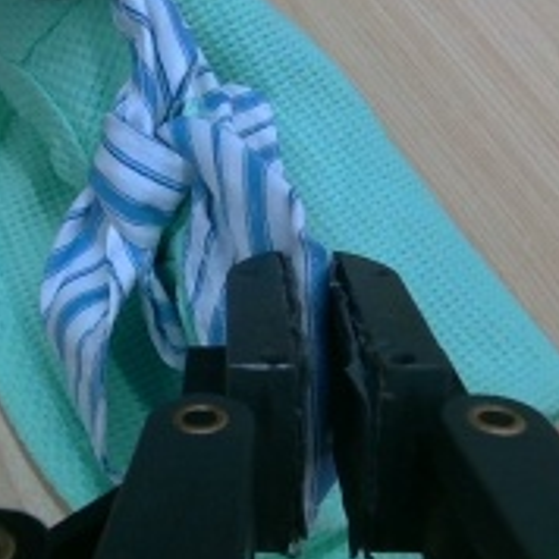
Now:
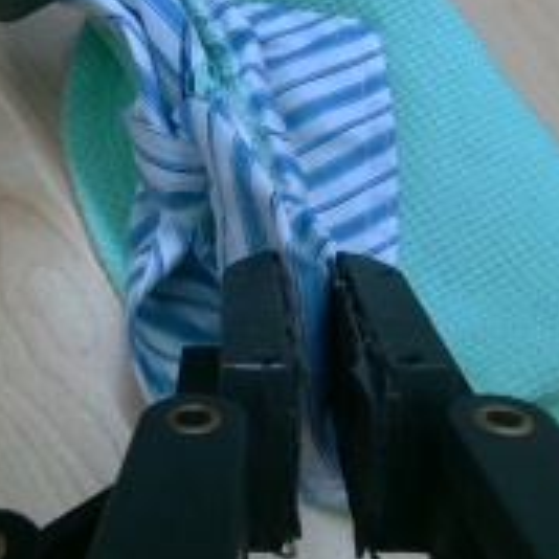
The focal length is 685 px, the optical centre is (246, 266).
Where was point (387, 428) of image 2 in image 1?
on the gripper
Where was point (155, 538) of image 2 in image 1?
on the gripper
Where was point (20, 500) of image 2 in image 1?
out of view
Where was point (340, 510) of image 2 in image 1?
out of view
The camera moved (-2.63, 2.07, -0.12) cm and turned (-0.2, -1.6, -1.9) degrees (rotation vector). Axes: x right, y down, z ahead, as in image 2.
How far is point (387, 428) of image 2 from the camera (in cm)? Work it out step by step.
Match in image 1: it moves with the camera, so can't triangulate
Depth by eye ~ 7.0 cm
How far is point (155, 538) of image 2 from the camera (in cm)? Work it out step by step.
Match in image 1: it moves with the camera, so can't triangulate
Depth by eye ~ 5.2 cm
